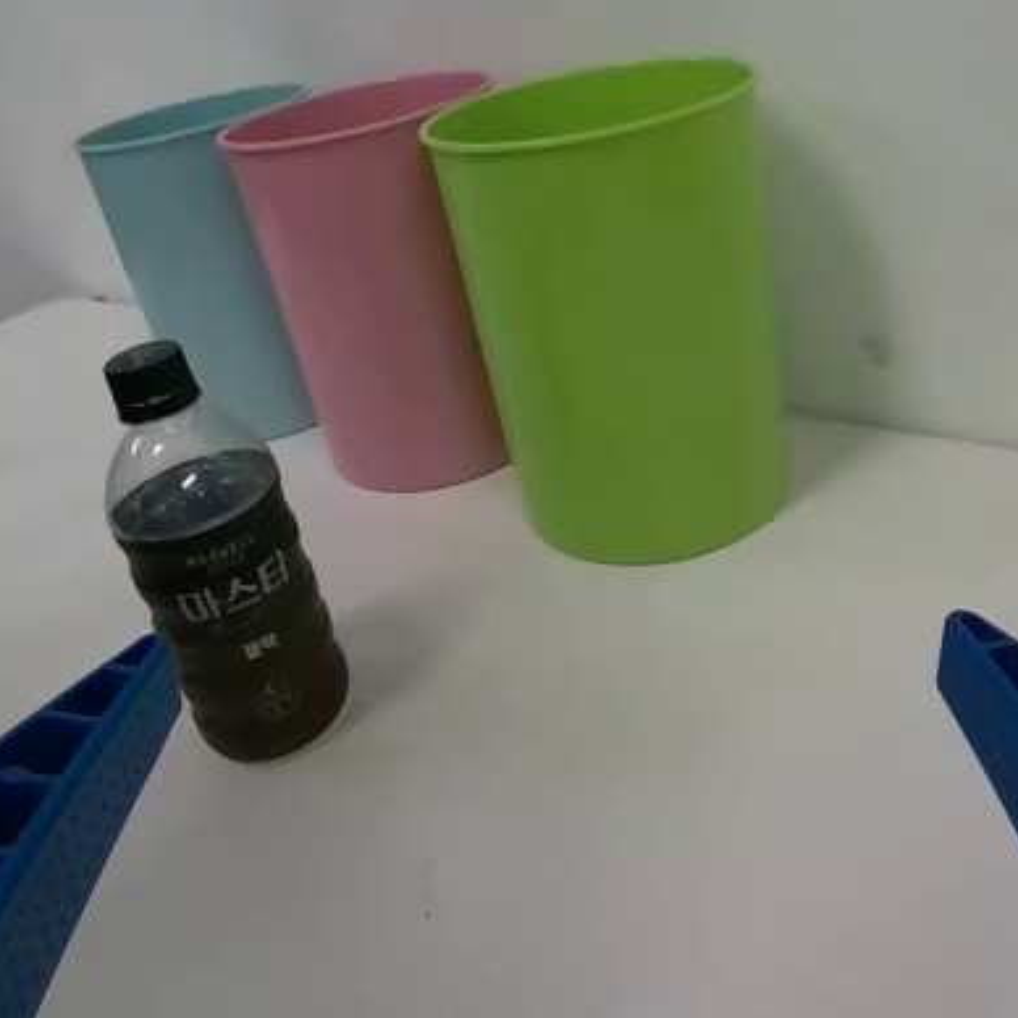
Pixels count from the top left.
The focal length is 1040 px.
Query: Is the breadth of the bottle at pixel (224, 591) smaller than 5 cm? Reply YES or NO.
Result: NO
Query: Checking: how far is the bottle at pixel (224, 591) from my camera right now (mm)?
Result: 404 mm
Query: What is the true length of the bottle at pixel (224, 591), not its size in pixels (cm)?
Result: 18.6 cm
